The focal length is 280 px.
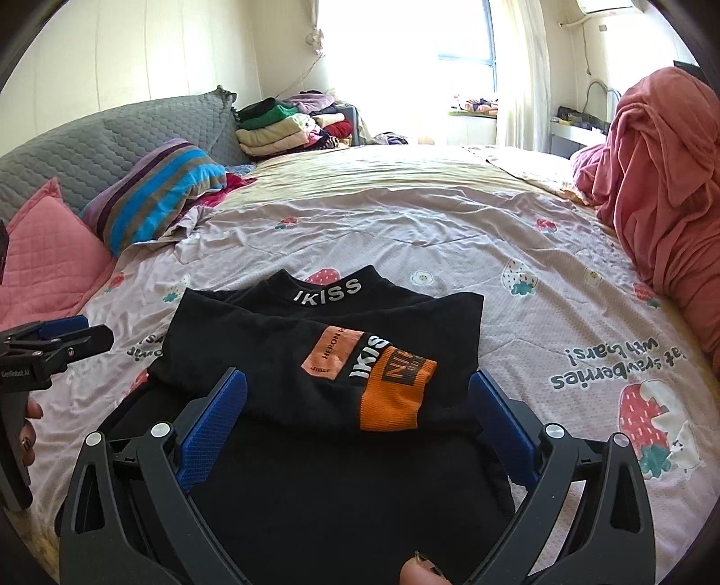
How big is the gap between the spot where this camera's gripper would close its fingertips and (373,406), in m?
0.108

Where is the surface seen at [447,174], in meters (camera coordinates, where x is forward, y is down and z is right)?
(0.835, -0.408, 0.301)

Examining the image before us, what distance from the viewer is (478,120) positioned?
2.088 metres

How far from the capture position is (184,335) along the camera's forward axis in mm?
299

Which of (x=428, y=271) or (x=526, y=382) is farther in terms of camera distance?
(x=428, y=271)

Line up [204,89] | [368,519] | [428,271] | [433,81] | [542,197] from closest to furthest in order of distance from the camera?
[368,519] → [428,271] → [542,197] → [204,89] → [433,81]

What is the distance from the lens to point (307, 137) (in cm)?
157.0

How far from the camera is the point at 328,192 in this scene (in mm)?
770

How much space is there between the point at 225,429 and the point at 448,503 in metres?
0.164

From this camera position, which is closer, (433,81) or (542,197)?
(542,197)

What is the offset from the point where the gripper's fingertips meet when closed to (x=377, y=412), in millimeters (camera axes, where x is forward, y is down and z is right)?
(87, 60, 16)

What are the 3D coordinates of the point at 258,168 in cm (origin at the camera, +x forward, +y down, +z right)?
(131.2, -68.5, -53.5)

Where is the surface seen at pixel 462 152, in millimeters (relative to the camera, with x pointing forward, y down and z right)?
(1207, -732, 535)

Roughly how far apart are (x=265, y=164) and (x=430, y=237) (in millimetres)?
1295

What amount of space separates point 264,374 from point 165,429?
8.08 inches

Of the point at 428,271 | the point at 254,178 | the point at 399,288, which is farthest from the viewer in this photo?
the point at 254,178

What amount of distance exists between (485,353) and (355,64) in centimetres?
277.4

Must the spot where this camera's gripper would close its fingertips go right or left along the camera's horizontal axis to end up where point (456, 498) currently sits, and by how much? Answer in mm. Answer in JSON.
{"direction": "right", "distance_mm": 71}

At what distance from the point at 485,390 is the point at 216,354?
280 mm

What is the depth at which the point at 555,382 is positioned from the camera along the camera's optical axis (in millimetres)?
221

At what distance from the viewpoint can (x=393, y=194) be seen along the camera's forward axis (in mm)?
621

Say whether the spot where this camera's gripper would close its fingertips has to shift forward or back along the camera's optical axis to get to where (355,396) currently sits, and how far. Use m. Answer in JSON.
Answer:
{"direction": "forward", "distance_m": 0.099}

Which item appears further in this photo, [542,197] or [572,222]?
[542,197]

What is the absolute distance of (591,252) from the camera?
1.287 ft

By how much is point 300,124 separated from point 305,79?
1065 millimetres

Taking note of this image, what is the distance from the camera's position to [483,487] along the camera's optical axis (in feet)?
0.506

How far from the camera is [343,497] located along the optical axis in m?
0.166
